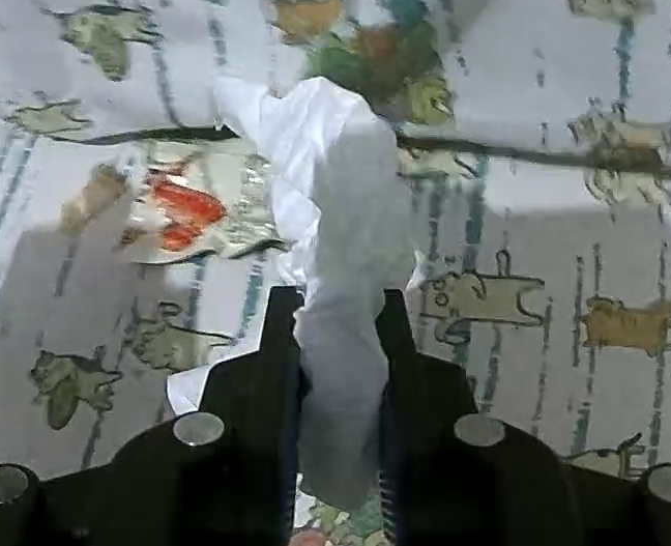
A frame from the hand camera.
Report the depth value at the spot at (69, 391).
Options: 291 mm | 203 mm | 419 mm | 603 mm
291 mm

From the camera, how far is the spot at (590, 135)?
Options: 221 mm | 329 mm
221 mm

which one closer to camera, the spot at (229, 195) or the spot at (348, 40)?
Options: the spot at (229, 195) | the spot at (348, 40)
the spot at (348, 40)

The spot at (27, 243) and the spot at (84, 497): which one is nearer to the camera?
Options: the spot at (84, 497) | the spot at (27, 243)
the spot at (84, 497)

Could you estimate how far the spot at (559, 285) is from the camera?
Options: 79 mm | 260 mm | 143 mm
260 mm

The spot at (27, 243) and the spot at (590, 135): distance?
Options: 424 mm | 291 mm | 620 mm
291 mm

